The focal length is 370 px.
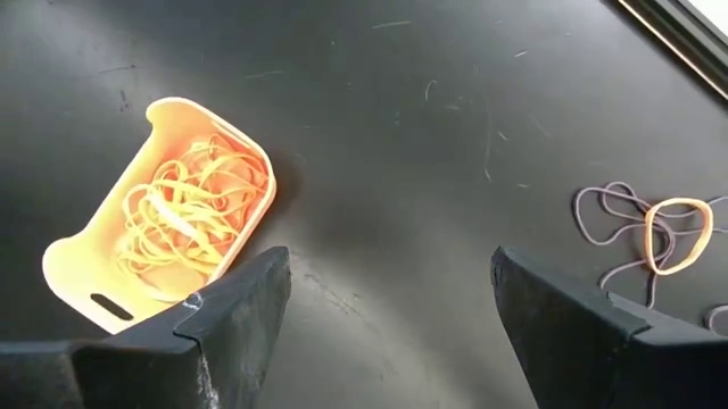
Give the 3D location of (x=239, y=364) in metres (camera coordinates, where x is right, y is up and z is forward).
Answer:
(-0.024, -0.032, 0.072)

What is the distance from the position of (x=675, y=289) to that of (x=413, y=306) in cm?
22.8

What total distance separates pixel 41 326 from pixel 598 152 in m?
0.49

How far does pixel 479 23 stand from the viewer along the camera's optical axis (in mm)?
321

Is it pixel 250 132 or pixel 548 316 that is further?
pixel 250 132

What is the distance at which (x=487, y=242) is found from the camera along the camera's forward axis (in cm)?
31.4

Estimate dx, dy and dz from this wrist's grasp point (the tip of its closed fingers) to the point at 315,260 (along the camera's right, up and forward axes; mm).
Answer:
(-50, -29, 201)

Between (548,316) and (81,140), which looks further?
(81,140)

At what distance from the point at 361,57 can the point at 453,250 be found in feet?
0.60

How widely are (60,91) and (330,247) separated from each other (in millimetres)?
266

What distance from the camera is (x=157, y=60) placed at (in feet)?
1.03

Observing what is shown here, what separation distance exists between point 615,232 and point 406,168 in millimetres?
190

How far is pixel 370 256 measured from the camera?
312mm

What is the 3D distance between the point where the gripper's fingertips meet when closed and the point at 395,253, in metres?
0.20

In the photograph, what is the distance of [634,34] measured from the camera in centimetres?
32.3

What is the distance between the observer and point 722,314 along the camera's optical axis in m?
0.31

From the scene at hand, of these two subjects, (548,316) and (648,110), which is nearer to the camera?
(548,316)

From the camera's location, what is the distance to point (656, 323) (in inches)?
2.45

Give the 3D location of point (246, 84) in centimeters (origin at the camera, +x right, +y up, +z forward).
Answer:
(-10.0, 10.3, 31.5)

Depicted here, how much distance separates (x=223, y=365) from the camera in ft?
0.21

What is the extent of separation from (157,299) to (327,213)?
15.3 centimetres

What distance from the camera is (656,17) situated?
31.7 cm

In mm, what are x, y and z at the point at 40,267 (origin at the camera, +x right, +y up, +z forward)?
(-270, -53, 305)

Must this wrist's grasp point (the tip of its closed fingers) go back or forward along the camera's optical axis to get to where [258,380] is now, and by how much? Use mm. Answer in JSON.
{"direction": "back", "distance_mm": 26}

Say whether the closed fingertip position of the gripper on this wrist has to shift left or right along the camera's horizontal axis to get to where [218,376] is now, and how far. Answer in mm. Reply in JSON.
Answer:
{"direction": "left", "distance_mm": 36}
